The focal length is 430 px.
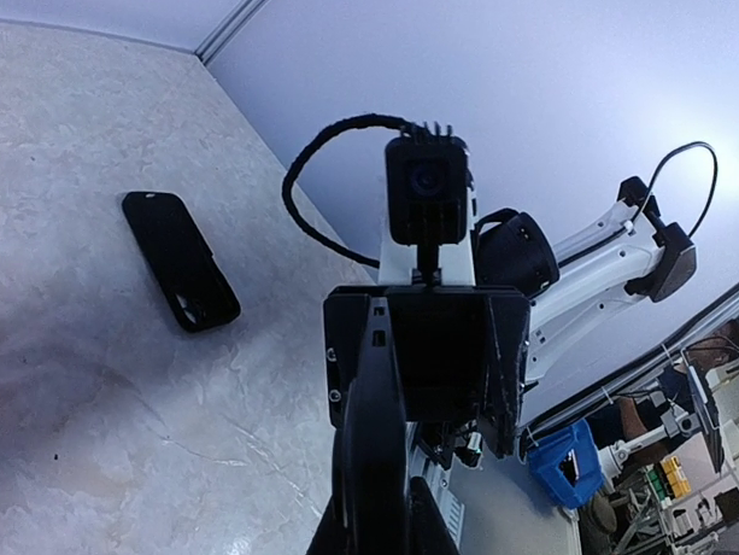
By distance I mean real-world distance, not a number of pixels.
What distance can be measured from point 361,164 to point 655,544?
3733mm

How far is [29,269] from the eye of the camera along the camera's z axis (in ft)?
0.79

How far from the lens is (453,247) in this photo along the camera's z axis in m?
0.21

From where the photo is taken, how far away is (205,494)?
0.26 metres

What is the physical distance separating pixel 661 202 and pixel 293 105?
0.69 meters

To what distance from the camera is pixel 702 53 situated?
511mm

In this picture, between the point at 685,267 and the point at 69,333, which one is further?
the point at 685,267

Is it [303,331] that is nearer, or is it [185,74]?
[303,331]

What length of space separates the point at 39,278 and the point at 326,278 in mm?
390

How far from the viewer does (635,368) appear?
69.6cm

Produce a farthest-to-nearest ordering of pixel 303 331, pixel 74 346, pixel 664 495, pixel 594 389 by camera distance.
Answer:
pixel 664 495
pixel 594 389
pixel 303 331
pixel 74 346

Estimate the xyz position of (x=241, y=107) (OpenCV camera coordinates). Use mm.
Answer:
(-254, -337, 778)

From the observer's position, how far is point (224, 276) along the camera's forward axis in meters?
0.42

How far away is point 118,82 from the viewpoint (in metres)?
0.45

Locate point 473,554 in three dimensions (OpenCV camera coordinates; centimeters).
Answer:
(13.0, 34.8, 44.8)

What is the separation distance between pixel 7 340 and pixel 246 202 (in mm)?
372

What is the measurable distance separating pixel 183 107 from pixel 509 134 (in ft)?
1.70

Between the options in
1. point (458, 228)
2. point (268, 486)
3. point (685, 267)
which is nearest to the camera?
point (458, 228)

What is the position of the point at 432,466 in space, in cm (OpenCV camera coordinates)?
(8.0, 24.1, 50.5)

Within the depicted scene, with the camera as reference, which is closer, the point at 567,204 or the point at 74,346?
the point at 74,346

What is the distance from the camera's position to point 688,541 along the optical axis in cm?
220.0

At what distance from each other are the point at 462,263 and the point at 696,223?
1.982 ft

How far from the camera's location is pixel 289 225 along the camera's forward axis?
598 mm
